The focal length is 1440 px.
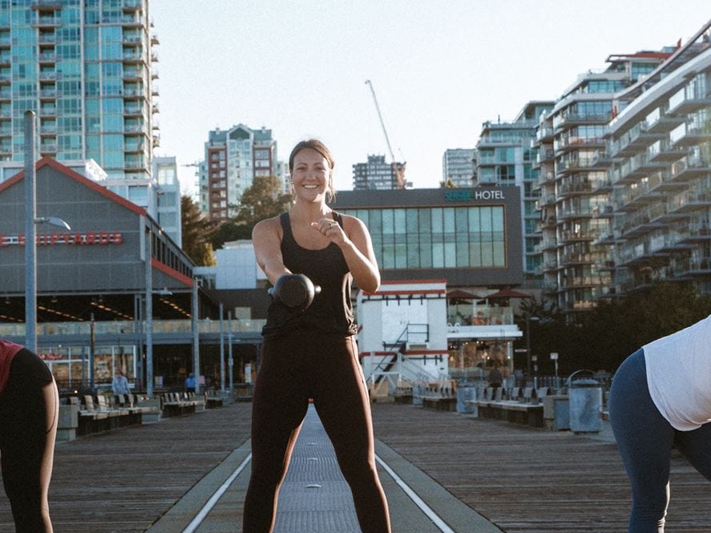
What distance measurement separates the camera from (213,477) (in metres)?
14.7

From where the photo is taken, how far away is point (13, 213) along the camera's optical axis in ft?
259

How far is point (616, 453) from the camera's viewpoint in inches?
720

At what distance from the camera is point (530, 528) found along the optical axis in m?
9.40

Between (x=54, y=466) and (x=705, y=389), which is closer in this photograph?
(x=705, y=389)

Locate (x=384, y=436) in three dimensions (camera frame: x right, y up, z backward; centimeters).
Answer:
(49, -291, -2472)

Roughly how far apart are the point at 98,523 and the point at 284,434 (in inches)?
189

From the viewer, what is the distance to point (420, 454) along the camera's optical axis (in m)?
18.6

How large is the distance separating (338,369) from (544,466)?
1041cm

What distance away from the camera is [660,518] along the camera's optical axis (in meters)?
5.04

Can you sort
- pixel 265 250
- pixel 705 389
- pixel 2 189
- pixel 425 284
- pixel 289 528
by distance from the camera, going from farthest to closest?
pixel 2 189, pixel 425 284, pixel 289 528, pixel 265 250, pixel 705 389

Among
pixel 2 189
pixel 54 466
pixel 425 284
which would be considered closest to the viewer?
pixel 54 466

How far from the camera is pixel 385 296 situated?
215ft

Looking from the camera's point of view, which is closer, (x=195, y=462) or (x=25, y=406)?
(x=25, y=406)

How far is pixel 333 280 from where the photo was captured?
553 centimetres

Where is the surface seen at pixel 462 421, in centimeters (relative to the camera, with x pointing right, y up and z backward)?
(233, -339, -3169)

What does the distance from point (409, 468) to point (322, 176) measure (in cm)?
1036

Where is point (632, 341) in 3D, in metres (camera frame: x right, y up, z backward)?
(14.33, -3.90, -75.08)

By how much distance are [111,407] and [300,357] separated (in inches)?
1182

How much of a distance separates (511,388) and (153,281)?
125ft

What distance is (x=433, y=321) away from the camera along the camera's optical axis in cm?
6423

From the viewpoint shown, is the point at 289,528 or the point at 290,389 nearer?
the point at 290,389

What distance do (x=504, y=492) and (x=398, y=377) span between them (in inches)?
1772
